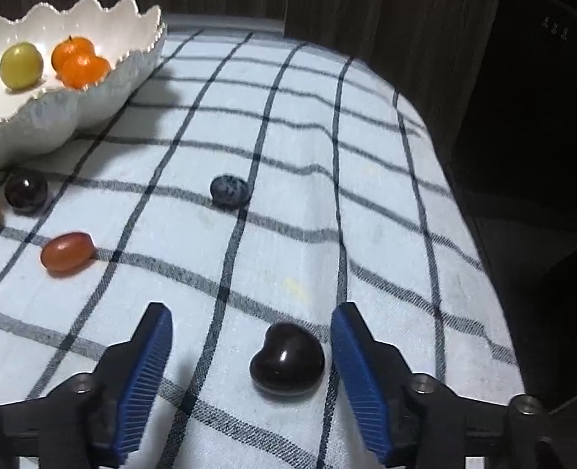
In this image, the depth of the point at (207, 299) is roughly 0.167 m.
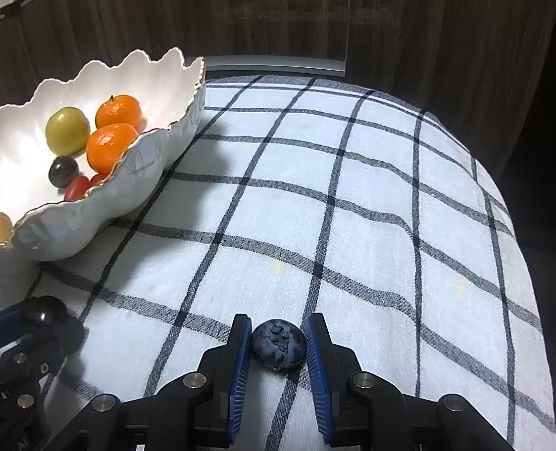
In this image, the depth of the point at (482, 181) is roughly 0.203 m.
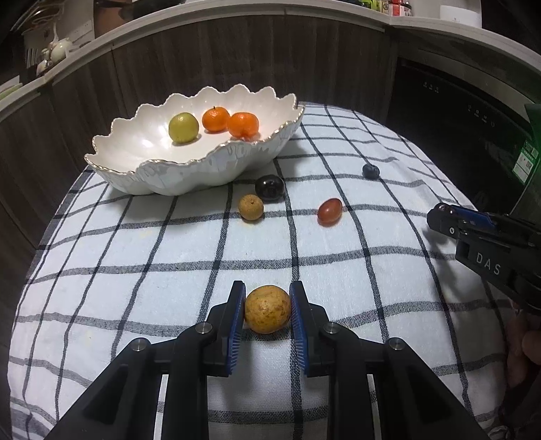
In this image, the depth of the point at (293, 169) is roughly 0.254 m.
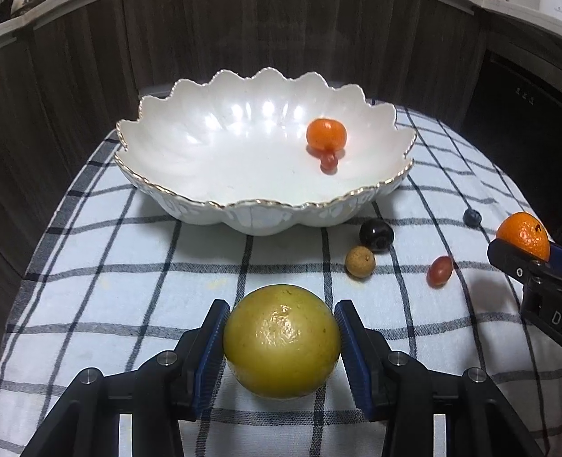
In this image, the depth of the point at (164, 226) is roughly 0.227 m.
